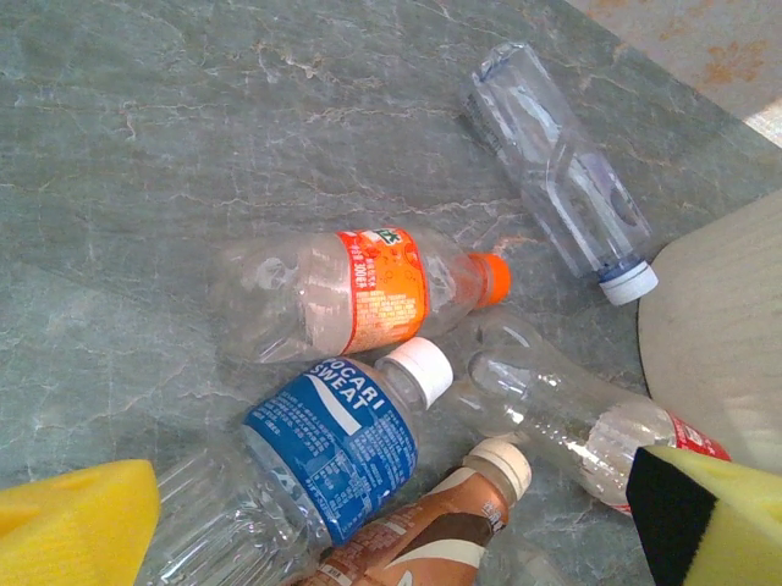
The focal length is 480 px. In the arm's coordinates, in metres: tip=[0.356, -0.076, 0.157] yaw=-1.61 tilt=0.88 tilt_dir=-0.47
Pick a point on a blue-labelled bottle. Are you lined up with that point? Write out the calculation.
Blue-labelled bottle: pixel (342, 446)
Where the gripper would land if lowered vertically: (284, 466)
Error right in the picture ≈ 0.021 m
Error up in the picture ≈ 0.007 m
Picture right, in the arm's axes = (cos(yaw), sin(yaw)) = (cos(-1.61), sin(-1.61)) = (-0.039, -0.999)
Picture up, in the arm's axes = (-sin(yaw), cos(yaw)) = (0.999, -0.039)
Move = error right * picture right + error up * picture up = 0.021 * (-0.039, -0.999) + 0.007 * (0.999, -0.039) = (0.006, -0.021) m
Goal = tip + move = (0.356, -0.076) + (0.006, -0.021) = (0.362, -0.097) m
Length of the move = sqrt(0.006^2 + (-0.021)^2) = 0.022 m
Lined up (within 0.02 m)? 0.022 >= 0.02, so no
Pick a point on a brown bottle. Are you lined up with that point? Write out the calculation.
Brown bottle: pixel (452, 525)
Where the gripper would land if lowered vertically: (284, 466)
Error right in the picture ≈ 0.079 m
Error up in the picture ≈ -0.025 m
Picture right, in the arm's axes = (cos(yaw), sin(yaw)) = (cos(-1.61), sin(-1.61)) = (-0.039, -0.999)
Picture up, in the arm's axes = (-sin(yaw), cos(yaw)) = (0.999, -0.039)
Move = error right * picture right + error up * picture up = 0.079 * (-0.039, -0.999) + (-0.025) * (0.999, -0.039) = (-0.028, -0.078) m
Goal = tip + move = (0.356, -0.076) + (-0.028, -0.078) = (0.328, -0.154) m
Length of the move = sqrt((-0.028)^2 + (-0.078)^2) = 0.083 m
Lined up (within 0.02 m)? 0.083 >= 0.02, so no
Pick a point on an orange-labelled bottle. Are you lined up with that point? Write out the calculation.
Orange-labelled bottle: pixel (367, 293)
Where the gripper would land if lowered vertically: (284, 466)
Error right in the picture ≈ 0.033 m
Error up in the picture ≈ 0.069 m
Picture right, in the arm's axes = (cos(yaw), sin(yaw)) = (cos(-1.61), sin(-1.61)) = (-0.039, -0.999)
Picture up, in the arm's axes = (-sin(yaw), cos(yaw)) = (0.999, -0.039)
Move = error right * picture right + error up * picture up = 0.033 * (-0.039, -0.999) + 0.069 * (0.999, -0.039) = (0.068, -0.036) m
Goal = tip + move = (0.356, -0.076) + (0.068, -0.036) = (0.424, -0.112) m
Length of the move = sqrt(0.068^2 + (-0.036)^2) = 0.077 m
Lined up (within 0.02 m)? 0.077 >= 0.02, so no
